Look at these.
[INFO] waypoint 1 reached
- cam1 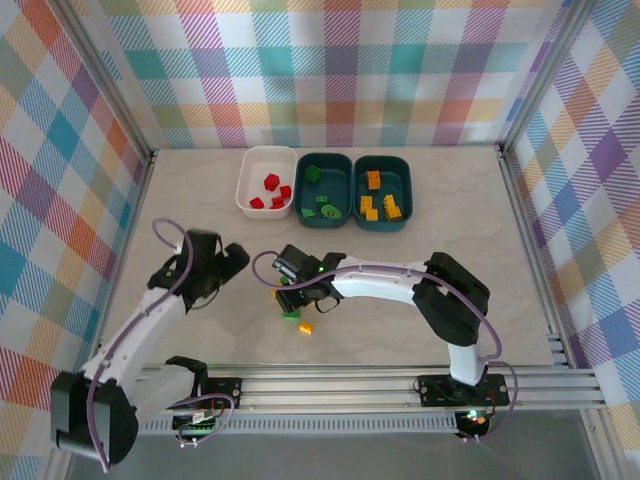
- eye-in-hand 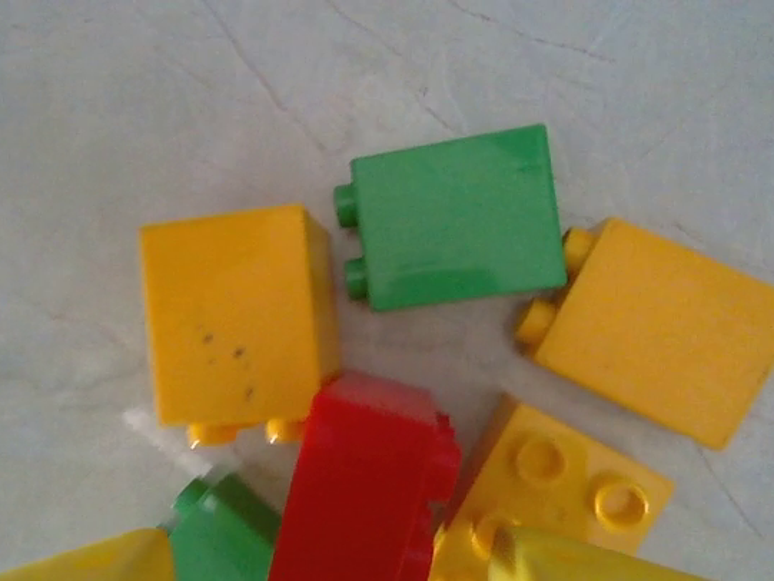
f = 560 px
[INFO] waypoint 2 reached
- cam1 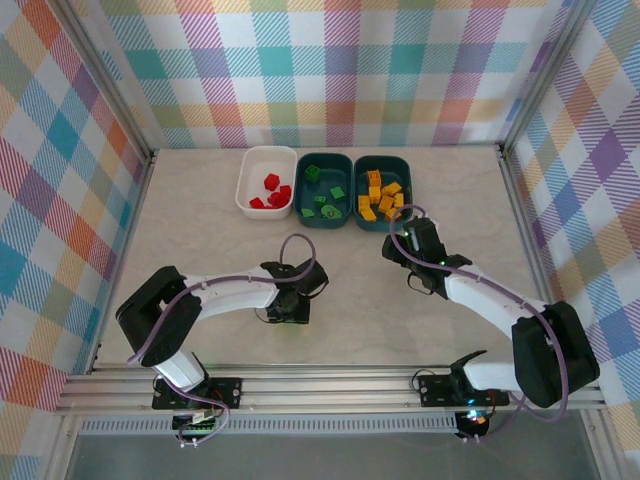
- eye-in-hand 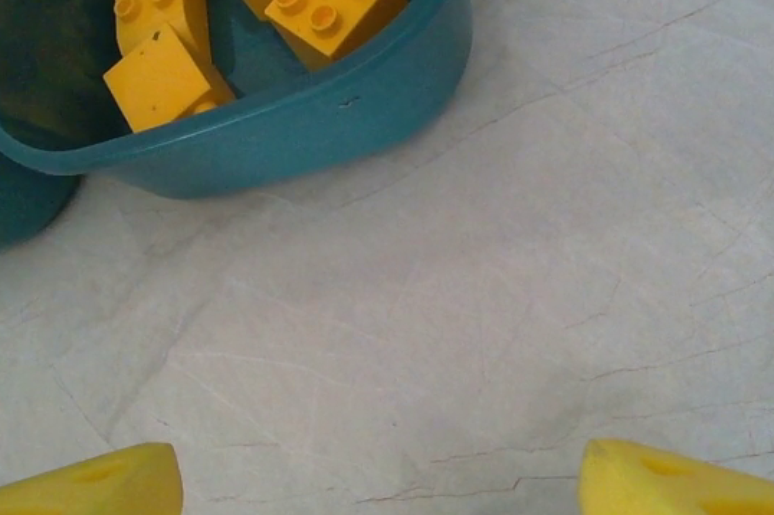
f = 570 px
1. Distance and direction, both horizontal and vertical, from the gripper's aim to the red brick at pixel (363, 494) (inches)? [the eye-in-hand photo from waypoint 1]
Right: 0.2 in, up: 0.6 in
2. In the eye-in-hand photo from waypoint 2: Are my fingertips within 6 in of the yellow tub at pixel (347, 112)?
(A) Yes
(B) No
A
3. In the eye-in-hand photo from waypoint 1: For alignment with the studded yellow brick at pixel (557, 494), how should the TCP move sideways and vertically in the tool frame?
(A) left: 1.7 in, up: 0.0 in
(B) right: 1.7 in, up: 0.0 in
B
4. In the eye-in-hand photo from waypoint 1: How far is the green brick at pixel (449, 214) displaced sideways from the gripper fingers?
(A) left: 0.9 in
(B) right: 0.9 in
B
